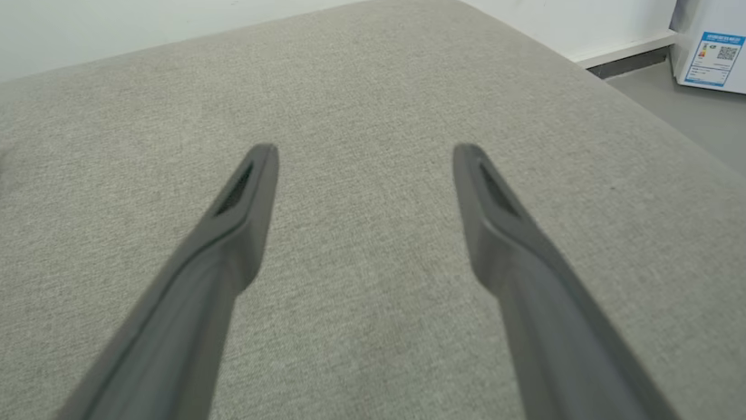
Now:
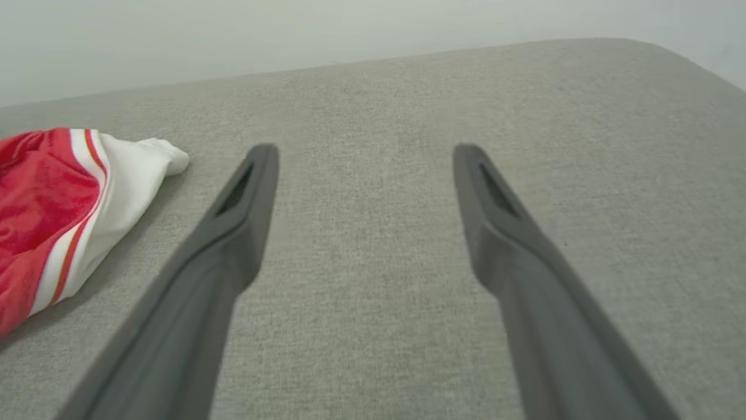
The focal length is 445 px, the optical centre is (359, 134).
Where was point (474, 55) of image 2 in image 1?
[287, 22]
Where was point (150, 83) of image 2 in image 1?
out of view
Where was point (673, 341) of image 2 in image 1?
[420, 230]
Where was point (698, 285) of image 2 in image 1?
[444, 183]
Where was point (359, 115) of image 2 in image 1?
[166, 90]
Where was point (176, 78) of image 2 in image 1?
out of view
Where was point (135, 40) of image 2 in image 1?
out of view
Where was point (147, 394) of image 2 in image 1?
on the gripper
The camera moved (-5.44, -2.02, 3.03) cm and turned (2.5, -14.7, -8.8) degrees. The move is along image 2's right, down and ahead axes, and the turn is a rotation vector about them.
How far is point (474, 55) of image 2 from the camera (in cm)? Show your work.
Same point in image 1: (287, 22)
Lens distortion: small
With the camera's turn undone = (287, 22) rotated by (-2.5, 14.7, 8.8) degrees = (418, 42)
Shift in x = 418 - 474 = -56 px
Pixels from centre = 418 - 359 = 59 px
Depth = (focal length · move right - pixels from centre · move ahead) / shift = (445 · (-5.44) - 59 · 3.03) / (-56) = (-2420.8 - 178.77) / (-56) = -2599.57 / (-56) = 46.4 cm
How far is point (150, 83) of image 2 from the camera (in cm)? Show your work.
Same point in image 1: out of view, so can't triangulate
Estimated depth ≈ 66.3 cm
